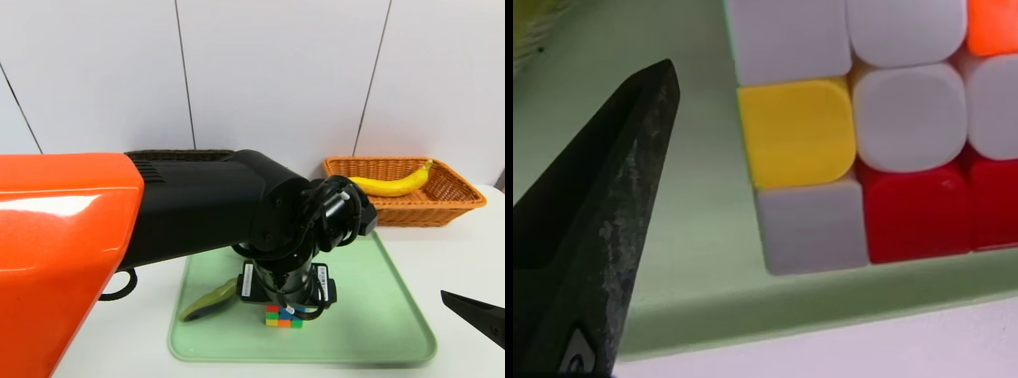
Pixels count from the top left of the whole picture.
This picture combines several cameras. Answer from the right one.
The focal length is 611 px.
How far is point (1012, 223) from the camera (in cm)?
10.6
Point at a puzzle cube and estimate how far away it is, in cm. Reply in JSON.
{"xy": [904, 89], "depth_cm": 9.6}
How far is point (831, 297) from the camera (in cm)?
17.2
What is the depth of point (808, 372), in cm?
19.0
